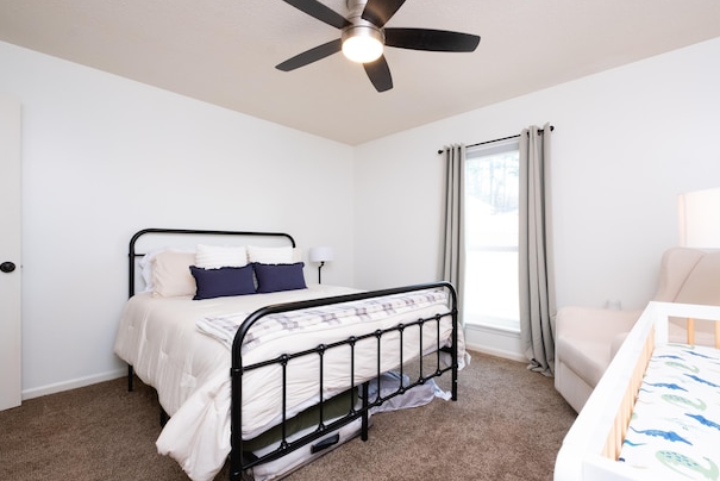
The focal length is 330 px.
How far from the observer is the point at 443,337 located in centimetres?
229

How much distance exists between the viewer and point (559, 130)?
9.29 ft

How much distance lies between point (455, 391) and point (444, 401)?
0.10 metres

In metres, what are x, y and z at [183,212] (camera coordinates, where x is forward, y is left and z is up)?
(3.11, 1.62, 0.26)

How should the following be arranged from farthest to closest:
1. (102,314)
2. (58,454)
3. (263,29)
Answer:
(102,314) → (263,29) → (58,454)

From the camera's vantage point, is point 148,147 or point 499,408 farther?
point 148,147

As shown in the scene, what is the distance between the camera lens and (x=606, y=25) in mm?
2041

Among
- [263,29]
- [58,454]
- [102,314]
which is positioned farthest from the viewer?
[102,314]

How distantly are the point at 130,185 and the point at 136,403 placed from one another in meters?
1.70

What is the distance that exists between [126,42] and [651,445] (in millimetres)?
3200

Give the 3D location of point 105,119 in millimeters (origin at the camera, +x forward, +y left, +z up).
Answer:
(2708, 2036, 967)

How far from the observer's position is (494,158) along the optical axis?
3275 millimetres

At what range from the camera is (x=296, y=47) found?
2334 mm

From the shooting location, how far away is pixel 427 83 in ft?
9.26

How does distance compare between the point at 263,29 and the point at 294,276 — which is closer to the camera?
the point at 263,29

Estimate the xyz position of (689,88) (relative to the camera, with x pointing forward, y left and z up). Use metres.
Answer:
(2.28, -2.30, 1.06)

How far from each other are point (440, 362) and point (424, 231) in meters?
1.46

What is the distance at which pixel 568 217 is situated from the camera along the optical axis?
2787 mm

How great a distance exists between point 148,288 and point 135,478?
1555 millimetres

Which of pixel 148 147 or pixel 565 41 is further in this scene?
pixel 148 147

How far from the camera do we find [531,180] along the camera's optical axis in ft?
9.45

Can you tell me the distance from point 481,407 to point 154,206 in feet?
9.99

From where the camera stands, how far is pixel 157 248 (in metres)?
2.96
